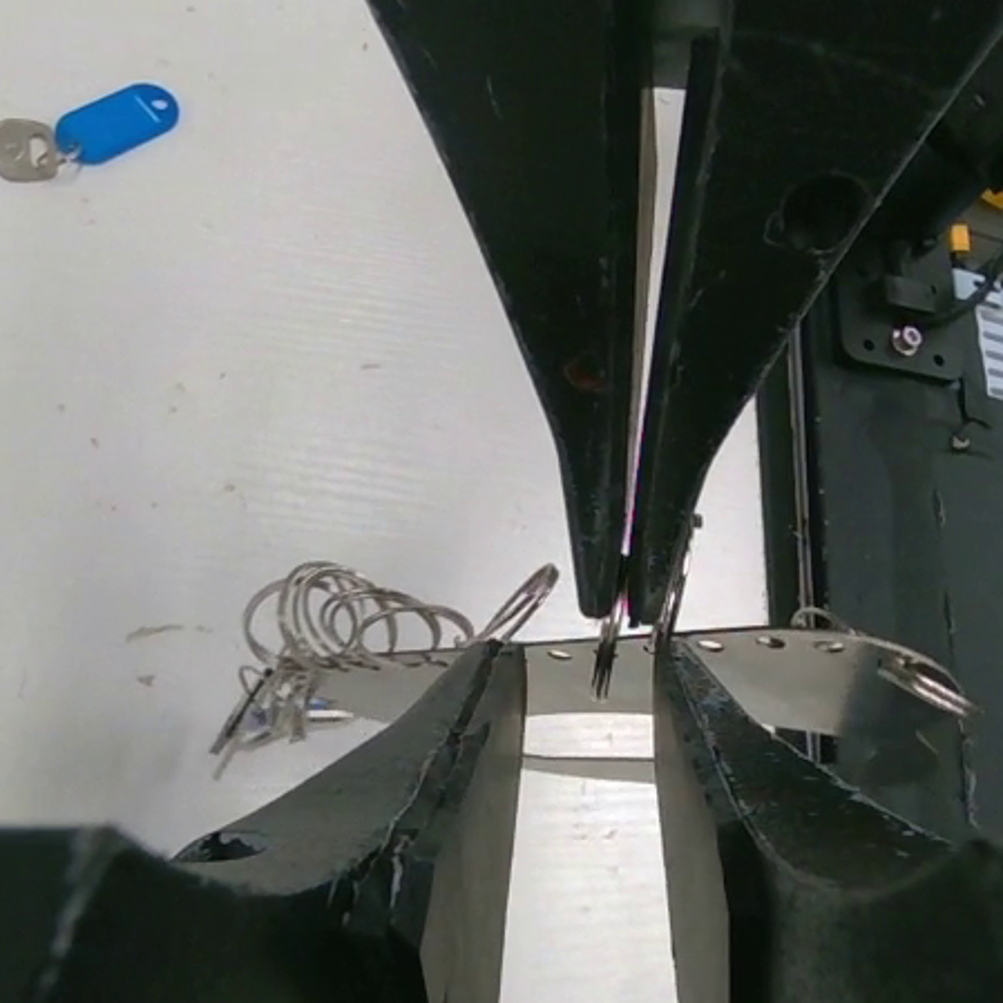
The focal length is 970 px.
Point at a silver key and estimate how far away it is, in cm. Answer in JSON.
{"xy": [14, 146], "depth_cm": 35.7}
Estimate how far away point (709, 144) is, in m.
0.087
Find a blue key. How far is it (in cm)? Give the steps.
Position in the image: (132, 117)
Edges: (58, 149), (175, 99)
Size in pixels = √((175 − 58)² + (149 − 99)²) = 127 px
True size ≈ 4.8 cm
Depth = focal length × true size ÷ size in pixels = 970 × 4.8 ÷ 127 = 36.7 cm
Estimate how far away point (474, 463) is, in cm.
38.0
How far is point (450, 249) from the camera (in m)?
0.406
